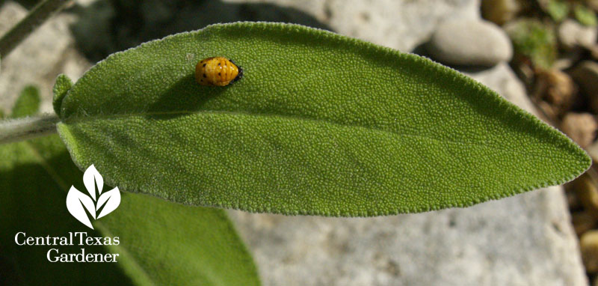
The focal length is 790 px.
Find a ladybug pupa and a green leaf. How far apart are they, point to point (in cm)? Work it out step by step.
Ladybug pupa: pixel (217, 72), depth ≈ 9.7 cm
Green leaf: pixel (305, 127), depth ≈ 10.0 cm
Gap in the image plane ≈ 1.3 cm
Depth gap = 10.0 - 9.7 = 0.3 cm
Distance = sqrt(gap in the image plane^2 + depth gap^2) = sqrt(1.3^2 + 0.3^2) = 1.3 cm
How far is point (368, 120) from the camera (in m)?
0.099
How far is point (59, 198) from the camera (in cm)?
13.0
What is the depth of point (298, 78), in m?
0.101
